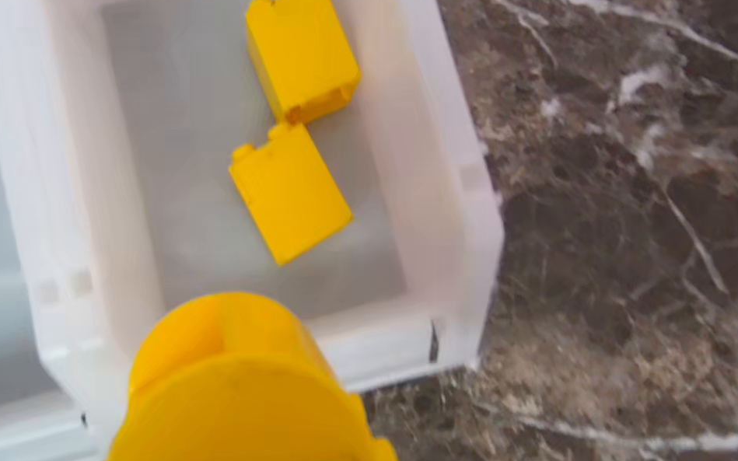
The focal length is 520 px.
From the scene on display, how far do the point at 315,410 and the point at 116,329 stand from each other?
95mm

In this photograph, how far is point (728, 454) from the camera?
24.9 centimetres

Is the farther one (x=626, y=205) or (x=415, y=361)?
(x=626, y=205)

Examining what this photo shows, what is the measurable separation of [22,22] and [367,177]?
13.9cm

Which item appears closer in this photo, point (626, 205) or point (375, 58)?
point (375, 58)

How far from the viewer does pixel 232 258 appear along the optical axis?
21.2 centimetres

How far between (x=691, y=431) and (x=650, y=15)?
6.48 inches

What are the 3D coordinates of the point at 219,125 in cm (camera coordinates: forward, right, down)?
(21.4, -6.4, -4.2)

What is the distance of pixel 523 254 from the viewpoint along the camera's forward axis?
9.43 inches

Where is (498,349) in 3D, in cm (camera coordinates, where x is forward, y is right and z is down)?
(23.5, 5.1, 4.6)

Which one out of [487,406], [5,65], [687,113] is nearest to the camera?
[5,65]

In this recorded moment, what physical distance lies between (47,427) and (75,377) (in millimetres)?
35

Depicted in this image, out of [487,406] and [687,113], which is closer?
[487,406]

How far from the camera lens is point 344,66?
197mm

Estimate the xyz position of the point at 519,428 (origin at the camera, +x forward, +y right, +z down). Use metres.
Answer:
(0.234, 0.059, 0.075)

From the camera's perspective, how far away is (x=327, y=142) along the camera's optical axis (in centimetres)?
22.4

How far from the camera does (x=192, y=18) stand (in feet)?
0.708

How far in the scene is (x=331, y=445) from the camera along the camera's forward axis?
0.074 meters

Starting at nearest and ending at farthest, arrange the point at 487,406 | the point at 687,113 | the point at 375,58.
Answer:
the point at 375,58
the point at 487,406
the point at 687,113

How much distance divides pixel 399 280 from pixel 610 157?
0.339 ft

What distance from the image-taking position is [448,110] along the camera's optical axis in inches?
6.15

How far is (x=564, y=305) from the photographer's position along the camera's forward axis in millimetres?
241

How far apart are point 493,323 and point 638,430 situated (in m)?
0.070
